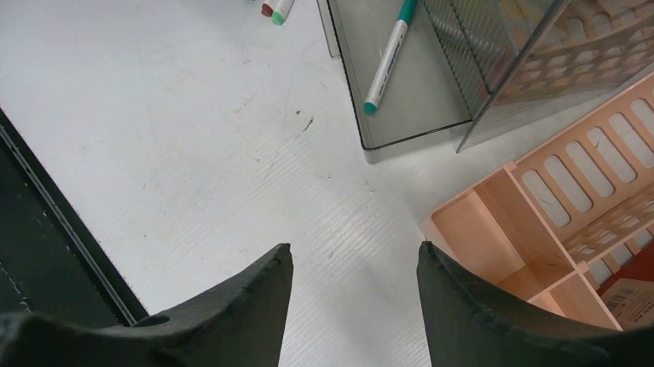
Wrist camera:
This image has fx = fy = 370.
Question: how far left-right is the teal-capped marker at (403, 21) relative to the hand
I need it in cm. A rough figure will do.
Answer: right by 4 centimetres

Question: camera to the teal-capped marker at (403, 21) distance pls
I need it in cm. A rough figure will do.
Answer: about 34 centimetres

